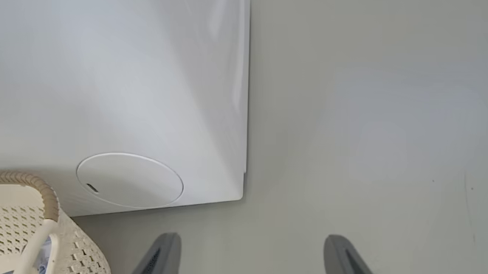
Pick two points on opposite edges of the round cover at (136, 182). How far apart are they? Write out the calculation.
Physical size ~ 10.7 cm
Opposite edges: (75, 170), (182, 191)
Size in pixels = sqrt((182 - 75)**2 + (191 - 170)**2) = 109 px
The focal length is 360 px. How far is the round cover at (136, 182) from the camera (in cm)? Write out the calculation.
Distance from the camera = focal length * physical size / size in pixels = 360 * 10.7 / 109 = 35.3 cm
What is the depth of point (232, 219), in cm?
40.9
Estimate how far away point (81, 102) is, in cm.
26.9
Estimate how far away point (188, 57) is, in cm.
25.0
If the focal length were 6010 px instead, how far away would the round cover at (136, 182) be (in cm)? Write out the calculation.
Distance from the camera = focal length * physical size / size in pixels = 6010 * 10.7 / 109 = 590.0 cm
